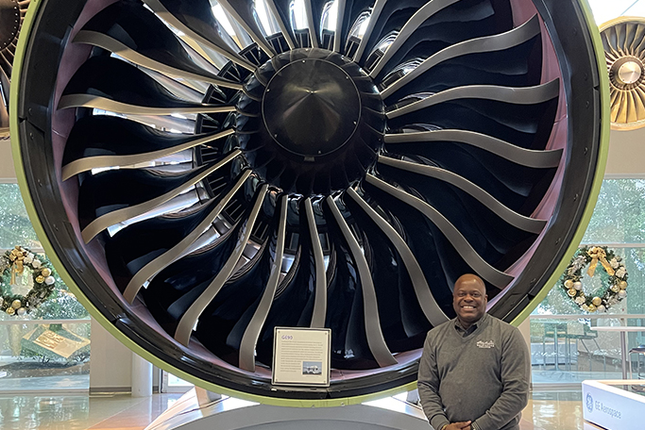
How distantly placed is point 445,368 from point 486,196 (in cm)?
65

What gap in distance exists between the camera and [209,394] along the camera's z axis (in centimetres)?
236

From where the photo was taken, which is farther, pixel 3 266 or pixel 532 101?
pixel 3 266

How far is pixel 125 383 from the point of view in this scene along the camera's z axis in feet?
28.7

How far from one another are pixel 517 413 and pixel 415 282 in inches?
24.5

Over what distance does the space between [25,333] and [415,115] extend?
8796 millimetres

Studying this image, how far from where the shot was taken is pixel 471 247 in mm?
2030

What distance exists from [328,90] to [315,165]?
0.31 meters

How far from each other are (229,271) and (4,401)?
776cm

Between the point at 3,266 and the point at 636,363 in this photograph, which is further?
the point at 636,363

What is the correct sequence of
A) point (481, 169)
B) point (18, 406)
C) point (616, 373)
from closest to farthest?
point (481, 169) < point (18, 406) < point (616, 373)

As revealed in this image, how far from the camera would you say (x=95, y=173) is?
81.9 inches

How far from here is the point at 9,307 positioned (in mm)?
8031

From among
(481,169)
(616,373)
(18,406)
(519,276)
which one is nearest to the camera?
(519,276)

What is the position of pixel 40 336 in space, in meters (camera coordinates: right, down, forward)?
(-4.50, 1.93, 9.17)

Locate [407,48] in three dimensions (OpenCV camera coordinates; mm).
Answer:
(335, -657, 2300)

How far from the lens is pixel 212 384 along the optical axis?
1707 millimetres

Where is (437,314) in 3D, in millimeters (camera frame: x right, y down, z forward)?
(420, 364, 2117)

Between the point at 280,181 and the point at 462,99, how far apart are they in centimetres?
78

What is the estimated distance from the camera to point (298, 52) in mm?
2174

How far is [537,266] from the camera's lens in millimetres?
1765

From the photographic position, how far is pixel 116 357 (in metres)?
8.73
